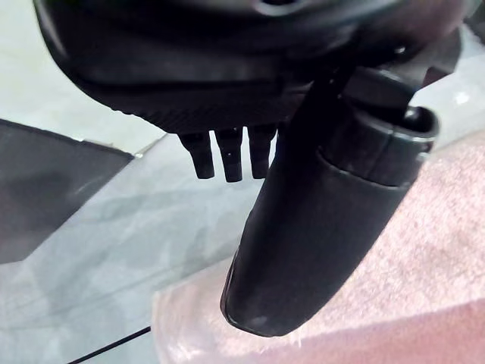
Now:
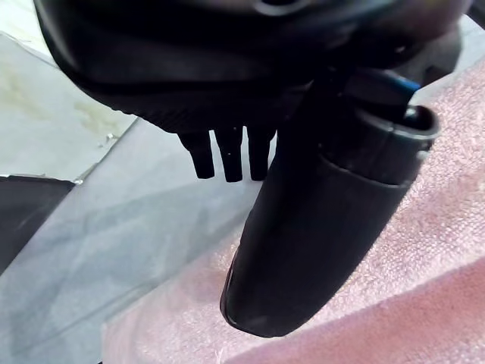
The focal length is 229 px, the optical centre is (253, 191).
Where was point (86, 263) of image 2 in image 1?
[137, 234]
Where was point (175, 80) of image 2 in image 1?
on the gripper
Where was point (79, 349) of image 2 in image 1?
[121, 315]
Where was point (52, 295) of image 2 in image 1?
[99, 261]
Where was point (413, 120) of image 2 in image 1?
on the gripper
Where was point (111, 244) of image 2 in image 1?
[163, 218]
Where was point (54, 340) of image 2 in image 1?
[95, 304]
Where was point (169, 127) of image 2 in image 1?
on the gripper
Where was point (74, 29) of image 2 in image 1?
on the gripper
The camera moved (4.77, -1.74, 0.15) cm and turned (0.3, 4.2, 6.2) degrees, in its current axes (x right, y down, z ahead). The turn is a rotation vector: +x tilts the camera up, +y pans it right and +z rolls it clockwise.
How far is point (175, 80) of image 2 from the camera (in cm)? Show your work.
Same point in image 1: it moves with the camera, so can't triangulate
Depth by eye ≈ 5.2 cm
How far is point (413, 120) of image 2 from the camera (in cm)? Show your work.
Same point in image 1: it moves with the camera, so can't triangulate
Depth by eye ≈ 5.0 cm
